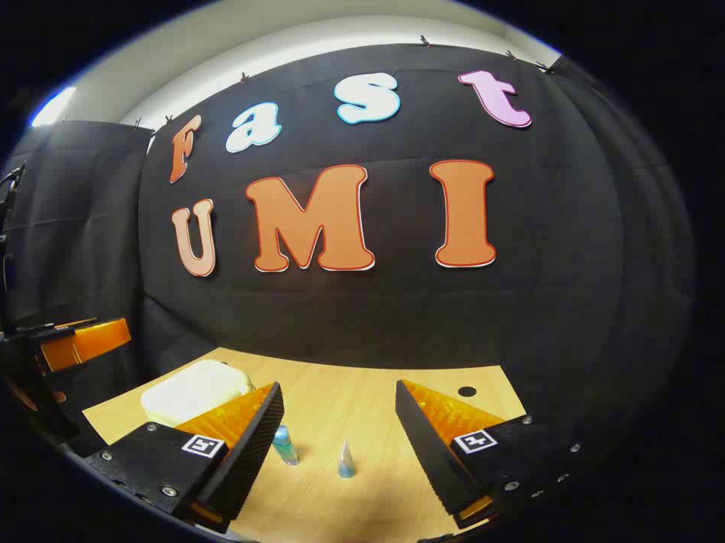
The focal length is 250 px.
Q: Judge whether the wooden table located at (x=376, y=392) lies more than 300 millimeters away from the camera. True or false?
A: True
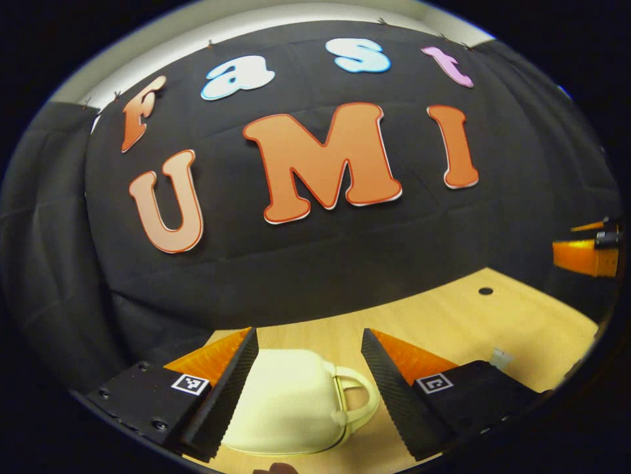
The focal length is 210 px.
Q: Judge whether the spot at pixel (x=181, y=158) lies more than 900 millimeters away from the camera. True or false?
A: False
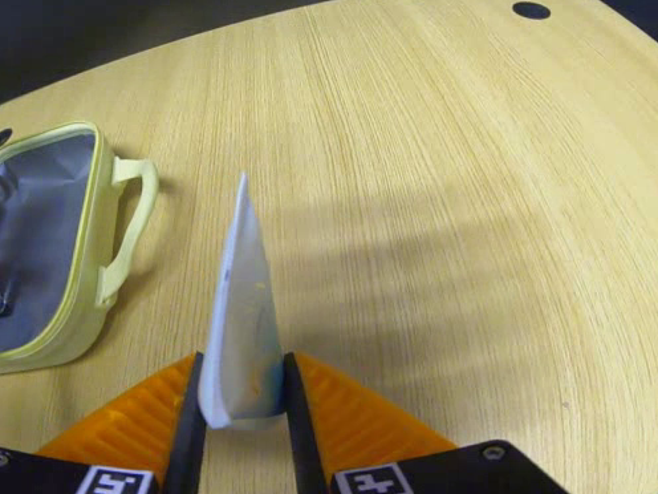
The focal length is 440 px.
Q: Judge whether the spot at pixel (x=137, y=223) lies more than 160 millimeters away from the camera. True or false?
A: True
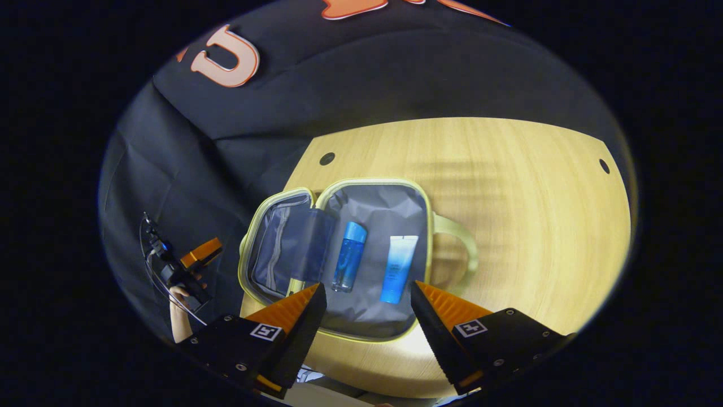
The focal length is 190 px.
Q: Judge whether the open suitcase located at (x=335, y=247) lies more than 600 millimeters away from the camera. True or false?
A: False
